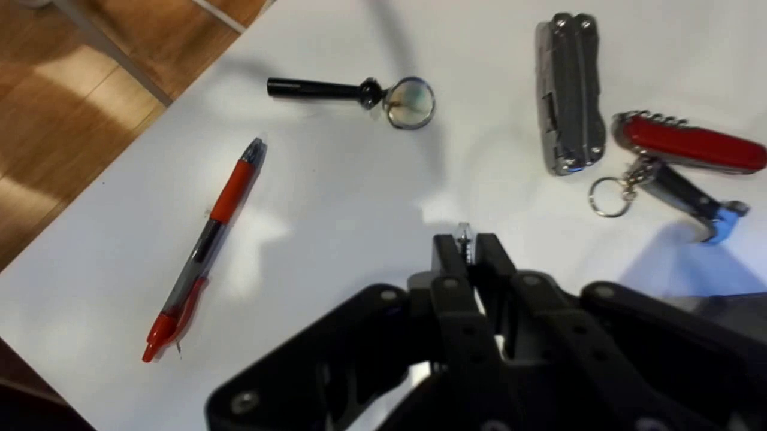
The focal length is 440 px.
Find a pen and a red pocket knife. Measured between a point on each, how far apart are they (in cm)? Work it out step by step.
Pen: at (177, 310), depth ≈ 25.5 cm
Red pocket knife: at (656, 135), depth ≈ 26.6 cm
Offset in the image plane ≈ 30.3 cm
Depth offset = 26.6 - 25.5 = 1.1 cm
Total distance = √(offset in the image plane² + depth offset²) = √(30.3² + 1.1²) = 30.3 cm
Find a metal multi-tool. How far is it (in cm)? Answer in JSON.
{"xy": [565, 36], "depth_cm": 26.5}
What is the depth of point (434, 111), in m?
0.279
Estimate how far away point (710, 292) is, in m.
0.276
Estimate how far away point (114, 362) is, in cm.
25.8
